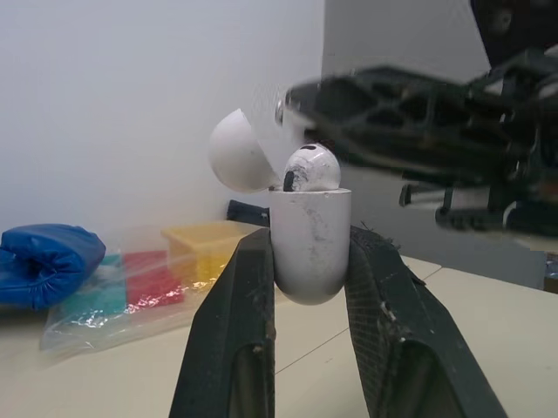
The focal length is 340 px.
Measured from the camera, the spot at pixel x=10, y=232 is 408 millimetres away.
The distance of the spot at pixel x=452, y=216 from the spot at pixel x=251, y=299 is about 91 millimetres.
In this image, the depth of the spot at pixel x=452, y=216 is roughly 124 millimetres.
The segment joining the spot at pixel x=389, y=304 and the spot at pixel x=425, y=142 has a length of 48 millimetres.
